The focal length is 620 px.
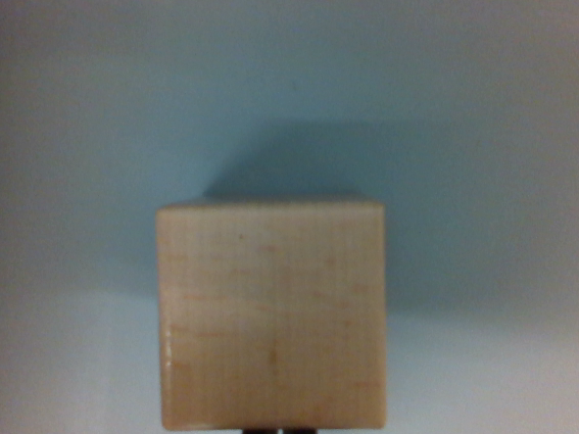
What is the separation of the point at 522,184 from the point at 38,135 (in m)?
0.12

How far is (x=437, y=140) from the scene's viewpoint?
6.18 inches

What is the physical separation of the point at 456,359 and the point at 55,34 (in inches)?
5.13

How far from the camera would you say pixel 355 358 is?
0.11m

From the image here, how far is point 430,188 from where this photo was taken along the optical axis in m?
0.16

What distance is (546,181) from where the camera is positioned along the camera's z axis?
0.516 feet

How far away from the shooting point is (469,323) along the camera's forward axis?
16.0cm

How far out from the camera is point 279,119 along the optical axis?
6.19 inches

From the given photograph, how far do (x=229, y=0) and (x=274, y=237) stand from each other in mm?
72

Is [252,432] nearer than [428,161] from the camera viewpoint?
Yes

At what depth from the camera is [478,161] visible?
15.7 centimetres

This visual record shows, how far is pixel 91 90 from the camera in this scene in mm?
157

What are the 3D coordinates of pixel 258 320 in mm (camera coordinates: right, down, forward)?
(-6, 19, 114)

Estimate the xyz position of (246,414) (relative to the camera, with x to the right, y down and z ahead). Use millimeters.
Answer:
(-8, 36, 115)

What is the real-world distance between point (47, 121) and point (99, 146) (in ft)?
0.05

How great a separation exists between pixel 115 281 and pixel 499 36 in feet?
0.38

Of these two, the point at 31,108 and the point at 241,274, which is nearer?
the point at 241,274

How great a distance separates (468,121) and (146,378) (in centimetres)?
10.5

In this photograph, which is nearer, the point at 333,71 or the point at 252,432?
the point at 252,432

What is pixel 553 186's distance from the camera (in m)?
0.16

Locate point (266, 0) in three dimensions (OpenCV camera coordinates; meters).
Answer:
(-0.006, -0.054, 0.155)
